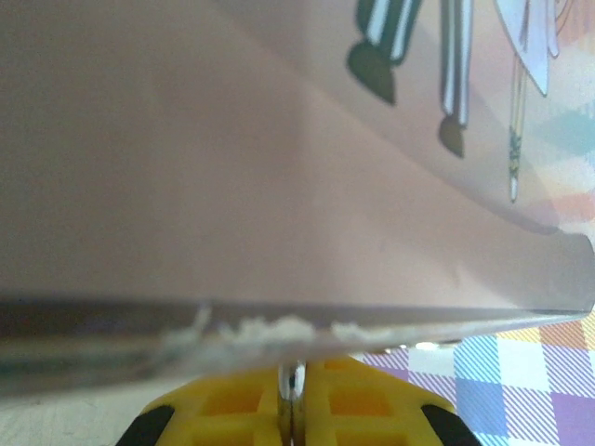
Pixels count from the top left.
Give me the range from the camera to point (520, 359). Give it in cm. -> 70.3 cm
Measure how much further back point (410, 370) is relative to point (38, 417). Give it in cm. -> 51.8 cm
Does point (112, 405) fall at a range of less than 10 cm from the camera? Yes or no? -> No
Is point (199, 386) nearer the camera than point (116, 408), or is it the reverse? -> Point (199, 386)
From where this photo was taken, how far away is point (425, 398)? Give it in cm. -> 6.3 cm
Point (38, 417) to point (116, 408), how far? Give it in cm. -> 8.6 cm
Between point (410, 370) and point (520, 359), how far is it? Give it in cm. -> 21.8 cm
